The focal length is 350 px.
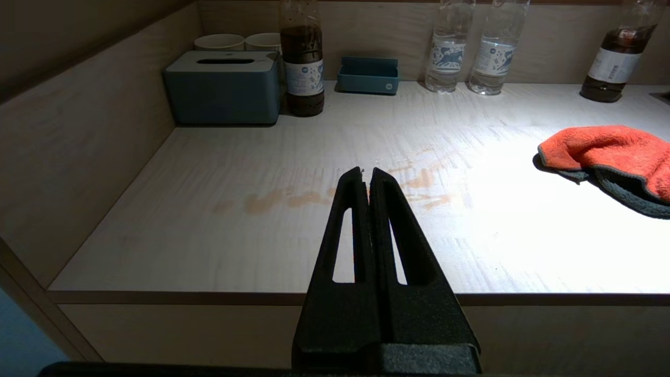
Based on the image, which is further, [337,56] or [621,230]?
[337,56]

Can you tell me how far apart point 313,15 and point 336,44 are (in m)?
0.180

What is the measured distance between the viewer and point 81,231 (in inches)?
13.97

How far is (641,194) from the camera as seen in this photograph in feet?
1.323

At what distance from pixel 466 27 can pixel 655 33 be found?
389mm

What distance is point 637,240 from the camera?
36.8cm

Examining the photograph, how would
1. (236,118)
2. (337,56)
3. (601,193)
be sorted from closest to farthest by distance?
(601,193), (236,118), (337,56)

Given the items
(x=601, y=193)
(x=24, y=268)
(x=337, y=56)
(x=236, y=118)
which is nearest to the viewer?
(x=24, y=268)

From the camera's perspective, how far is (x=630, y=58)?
60.6 centimetres

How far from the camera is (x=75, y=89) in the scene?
34.1 cm

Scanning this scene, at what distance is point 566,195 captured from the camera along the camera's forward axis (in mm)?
426

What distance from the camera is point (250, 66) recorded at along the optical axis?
517mm

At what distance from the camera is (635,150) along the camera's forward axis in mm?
422

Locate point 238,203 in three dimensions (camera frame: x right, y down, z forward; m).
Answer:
(-0.114, 0.018, 0.409)

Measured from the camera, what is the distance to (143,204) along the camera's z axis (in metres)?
0.408

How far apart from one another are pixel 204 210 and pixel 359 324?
14.22 inches

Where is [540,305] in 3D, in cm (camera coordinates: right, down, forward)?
(19.4, 11.1, 32.2)

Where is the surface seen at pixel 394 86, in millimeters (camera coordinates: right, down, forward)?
(112, -192, 654)

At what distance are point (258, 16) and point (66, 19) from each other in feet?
1.167

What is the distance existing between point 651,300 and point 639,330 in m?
0.054

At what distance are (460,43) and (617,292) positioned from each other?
48.0cm

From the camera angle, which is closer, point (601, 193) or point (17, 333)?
point (17, 333)

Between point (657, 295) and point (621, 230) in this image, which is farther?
point (621, 230)
